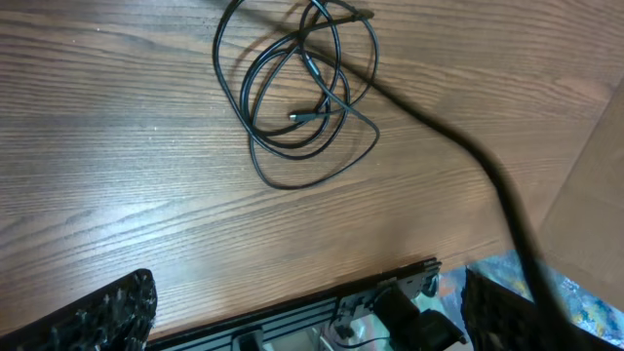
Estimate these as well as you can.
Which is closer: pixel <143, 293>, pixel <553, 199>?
pixel <143, 293>

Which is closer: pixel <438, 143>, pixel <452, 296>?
pixel <438, 143>

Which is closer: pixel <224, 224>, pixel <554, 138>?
pixel <224, 224>

